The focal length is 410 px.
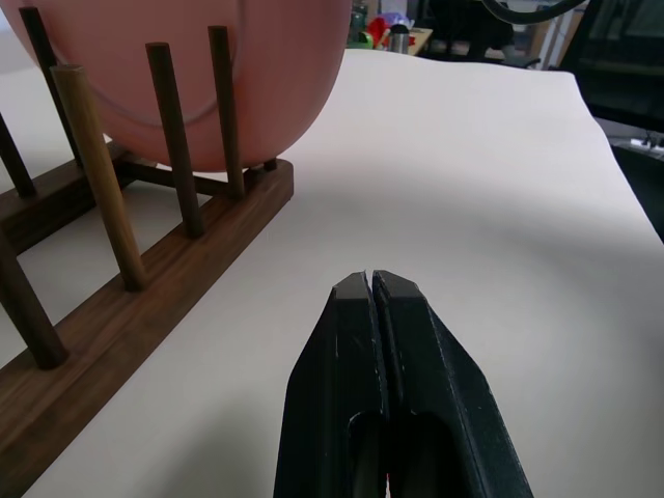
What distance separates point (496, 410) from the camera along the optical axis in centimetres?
6.2

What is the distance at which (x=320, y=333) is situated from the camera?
0.241 feet

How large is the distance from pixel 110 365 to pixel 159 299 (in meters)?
0.028

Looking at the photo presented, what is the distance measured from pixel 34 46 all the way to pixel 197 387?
0.185 metres

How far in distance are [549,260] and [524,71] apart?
45.5cm

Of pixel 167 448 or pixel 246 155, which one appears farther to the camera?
pixel 246 155

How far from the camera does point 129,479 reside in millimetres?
114

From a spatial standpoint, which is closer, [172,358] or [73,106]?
[73,106]

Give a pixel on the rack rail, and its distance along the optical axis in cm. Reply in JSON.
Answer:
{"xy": [135, 310], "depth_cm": 14.4}

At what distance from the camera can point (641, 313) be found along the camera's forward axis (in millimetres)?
182

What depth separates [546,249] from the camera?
218mm

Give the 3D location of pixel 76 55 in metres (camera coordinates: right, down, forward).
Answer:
(-0.128, -0.097, 0.203)

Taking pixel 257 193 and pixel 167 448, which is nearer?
pixel 167 448

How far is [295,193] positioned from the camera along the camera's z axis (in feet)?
0.825

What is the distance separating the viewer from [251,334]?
0.160 metres

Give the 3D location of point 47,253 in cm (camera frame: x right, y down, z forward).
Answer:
(-13.7, 0.2, 19.5)

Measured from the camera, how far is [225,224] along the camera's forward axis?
19.0 cm

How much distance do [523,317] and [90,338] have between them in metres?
0.166
